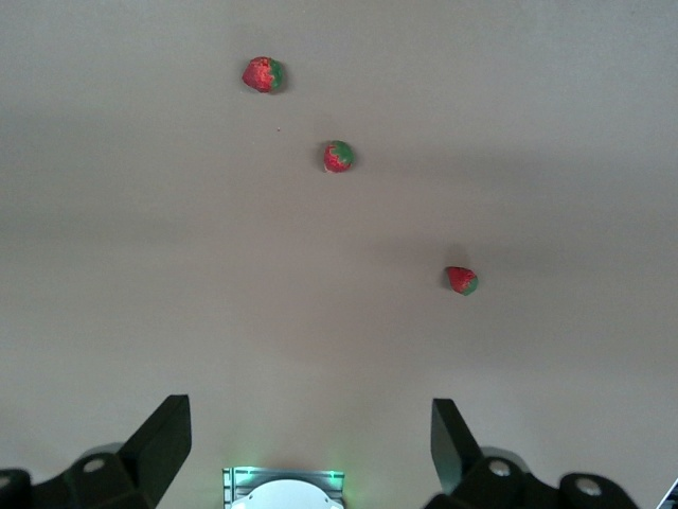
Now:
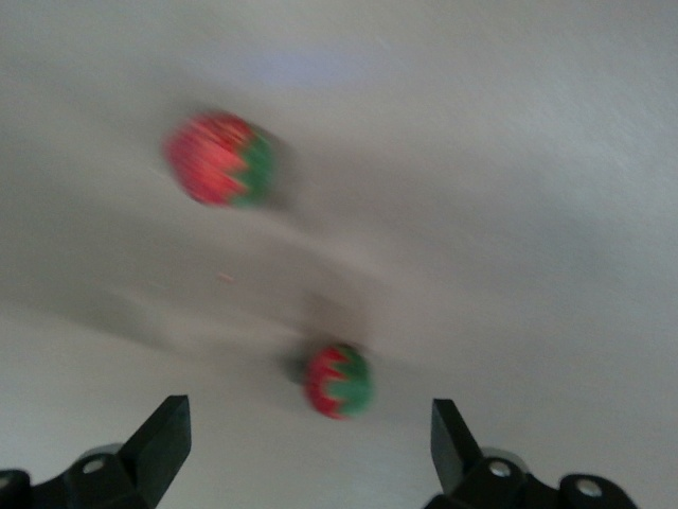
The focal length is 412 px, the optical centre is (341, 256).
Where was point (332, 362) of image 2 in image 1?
[329, 149]
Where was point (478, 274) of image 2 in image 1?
[375, 88]
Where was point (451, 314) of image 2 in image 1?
[373, 112]
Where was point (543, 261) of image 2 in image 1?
[400, 72]
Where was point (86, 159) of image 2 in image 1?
[211, 96]
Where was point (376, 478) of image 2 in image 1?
[378, 218]
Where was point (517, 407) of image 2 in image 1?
[426, 151]
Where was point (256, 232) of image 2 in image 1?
[281, 103]
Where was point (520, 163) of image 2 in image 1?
[370, 34]
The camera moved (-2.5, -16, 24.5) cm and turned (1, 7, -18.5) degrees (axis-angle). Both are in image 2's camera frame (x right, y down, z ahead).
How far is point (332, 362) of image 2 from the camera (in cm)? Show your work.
Match in image 1: (329, 149)
Lens distortion: small
Without the rotation = (329, 149) rotated by (-1, -7, 18.5) degrees = (313, 150)
Disparity in y = 150 - 362 = -212 px
Pixels from centre = 150 - 256 = -106 px
Depth = (focal length · move down - pixels from centre · move ahead) / disparity = (412 · (-16) - (-106) · 24.5) / (-212) = (-6592 - (-2597)) / (-212) = -3995 / (-212) = 18.8 cm
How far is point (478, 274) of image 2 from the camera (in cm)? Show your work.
Match in image 1: (375, 88)
Lens distortion: small
Without the rotation = (375, 88) rotated by (-1, -7, 18.5) degrees = (375, 109)
Disparity in y = 109 - 274 = -165 px
Pixels from centre = 109 - 256 = -147 px
Depth = (focal length · move down - pixels from centre · move ahead) / disparity = (412 · (-16) - (-147) · 24.5) / (-165) = (-6592 - (-3601.5)) / (-165) = -2990.5 / (-165) = 18.1 cm
